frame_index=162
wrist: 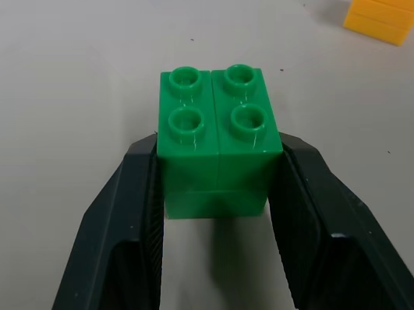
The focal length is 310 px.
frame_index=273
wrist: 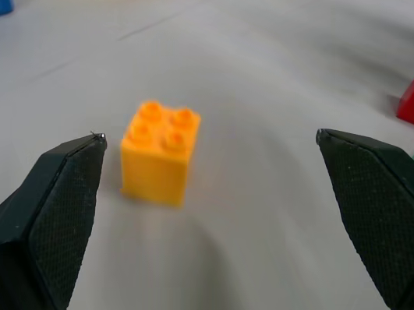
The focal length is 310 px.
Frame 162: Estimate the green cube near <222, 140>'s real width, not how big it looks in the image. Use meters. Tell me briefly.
Maybe 0.031 m.
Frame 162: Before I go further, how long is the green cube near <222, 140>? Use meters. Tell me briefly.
It comes to about 0.045 m.
